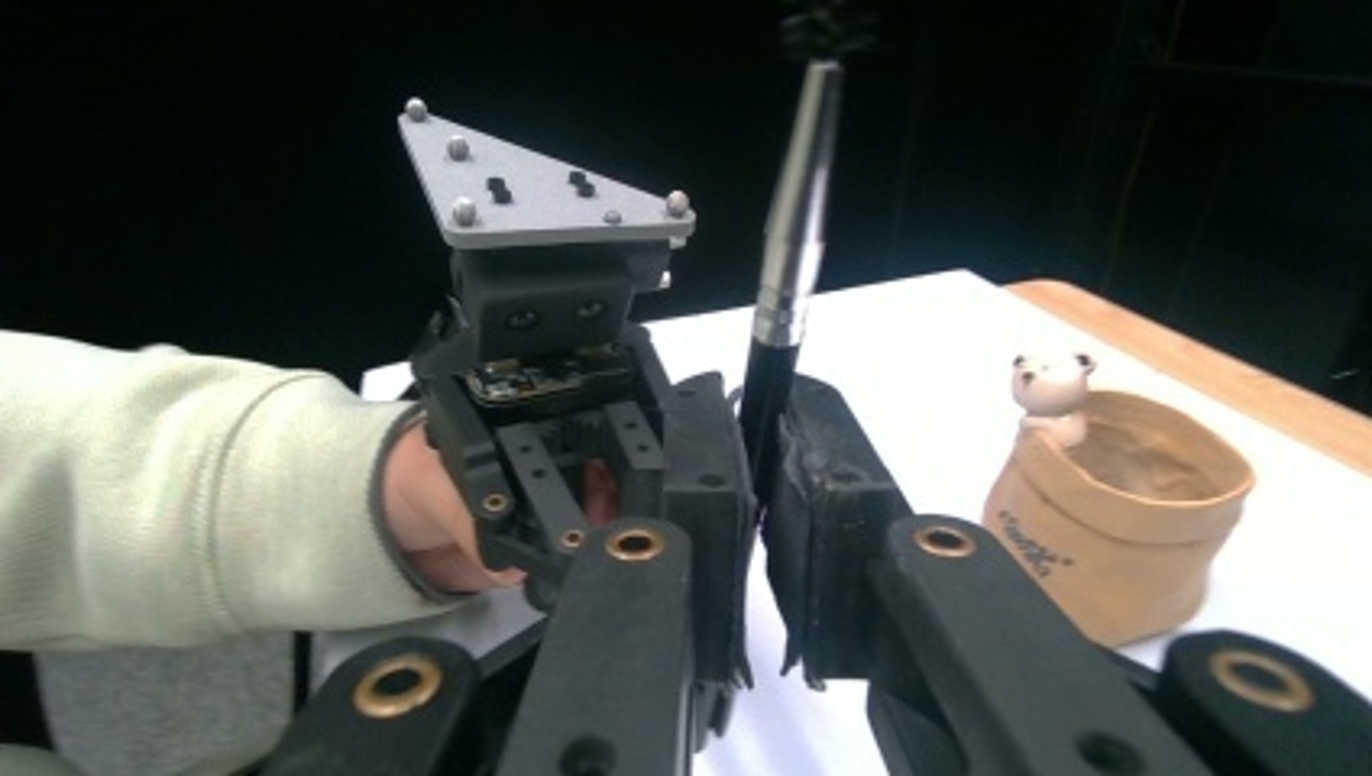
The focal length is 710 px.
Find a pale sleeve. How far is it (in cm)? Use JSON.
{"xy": [192, 531], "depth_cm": 24.9}
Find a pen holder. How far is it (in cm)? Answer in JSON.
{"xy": [1111, 512], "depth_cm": 24.2}
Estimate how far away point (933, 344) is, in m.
0.503
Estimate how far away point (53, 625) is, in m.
0.264
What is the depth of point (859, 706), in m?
0.256
